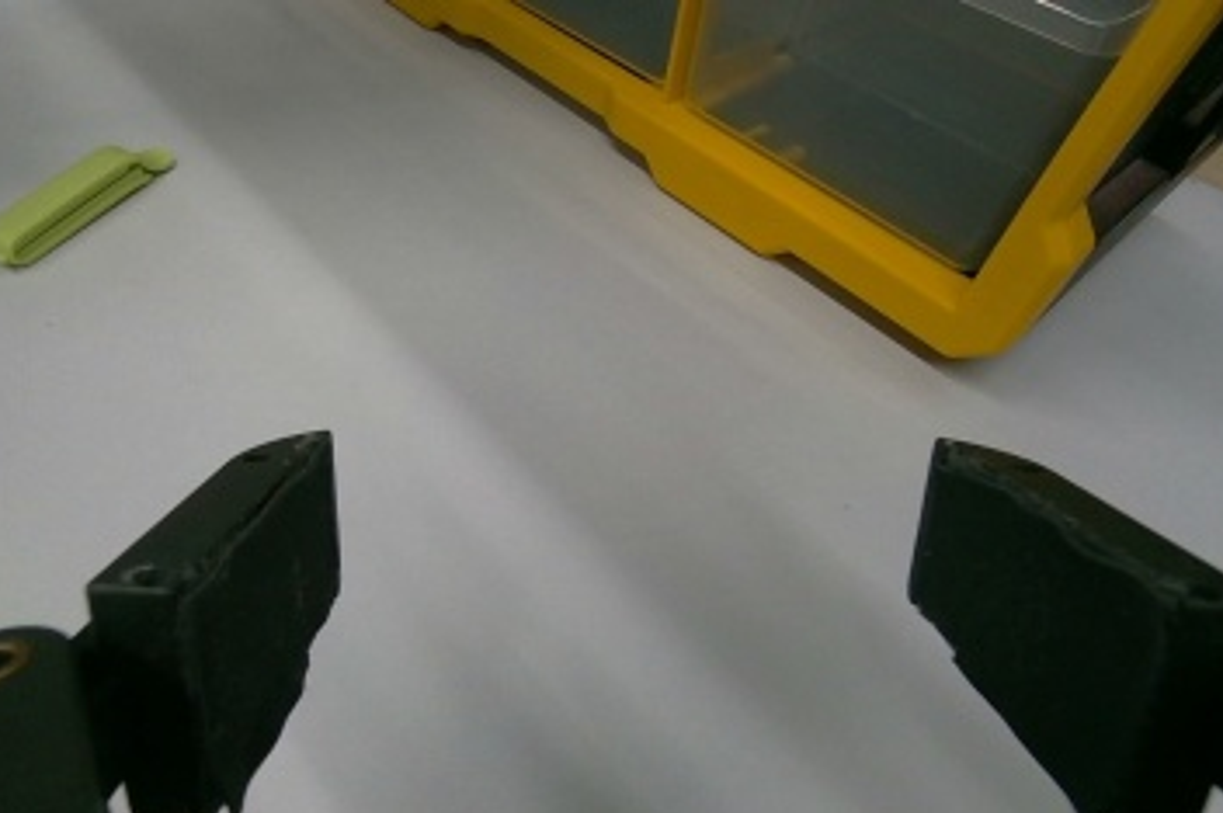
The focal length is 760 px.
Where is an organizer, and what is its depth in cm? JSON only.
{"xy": [929, 144], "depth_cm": 20.4}
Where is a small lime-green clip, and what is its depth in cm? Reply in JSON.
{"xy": [46, 217], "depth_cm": 22.8}
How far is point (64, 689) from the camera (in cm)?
5.7
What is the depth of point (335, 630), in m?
0.167
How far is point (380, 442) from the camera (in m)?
0.198
